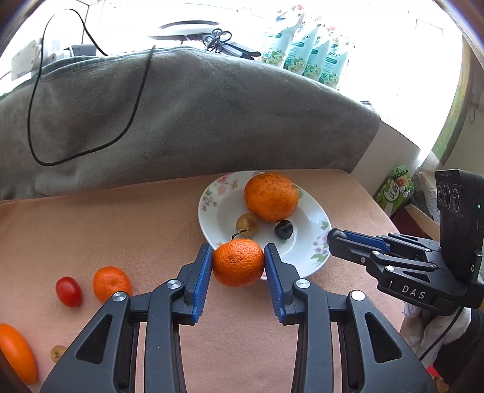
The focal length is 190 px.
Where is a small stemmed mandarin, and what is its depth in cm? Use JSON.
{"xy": [238, 262], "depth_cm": 10.6}
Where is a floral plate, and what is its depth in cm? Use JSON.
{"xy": [212, 196], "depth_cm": 23.9}
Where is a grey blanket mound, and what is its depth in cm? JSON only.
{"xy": [181, 121], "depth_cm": 19.2}
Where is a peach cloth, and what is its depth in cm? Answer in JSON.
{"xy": [91, 218], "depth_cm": 19.2}
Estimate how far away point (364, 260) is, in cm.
12.7
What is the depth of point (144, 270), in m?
0.171
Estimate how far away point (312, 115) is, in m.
0.266
